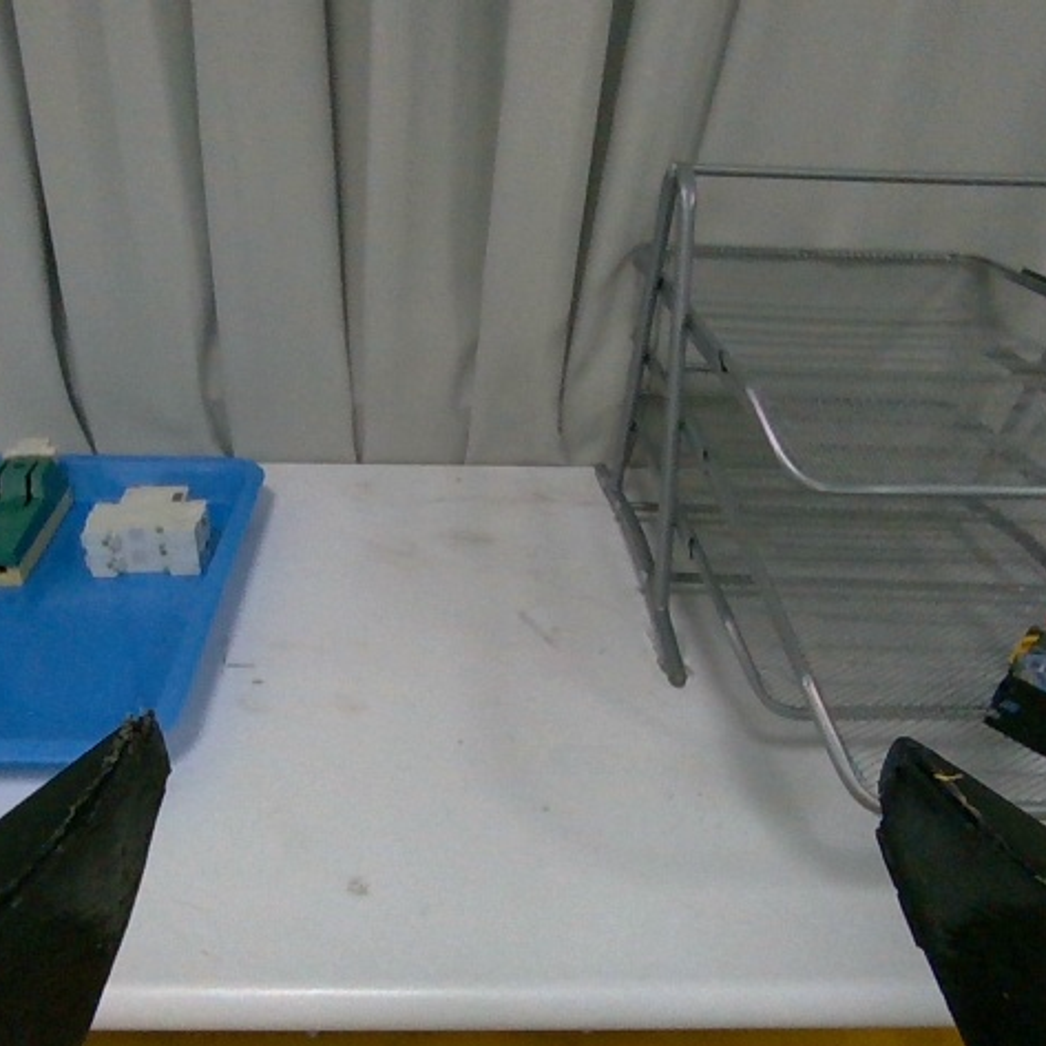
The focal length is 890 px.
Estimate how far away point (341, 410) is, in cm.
72.0
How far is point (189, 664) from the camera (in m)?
0.482
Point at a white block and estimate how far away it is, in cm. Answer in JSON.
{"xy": [144, 538], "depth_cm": 58.5}
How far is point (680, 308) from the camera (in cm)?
50.7
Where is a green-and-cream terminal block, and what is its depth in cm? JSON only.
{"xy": [9, 529], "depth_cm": 59.3}
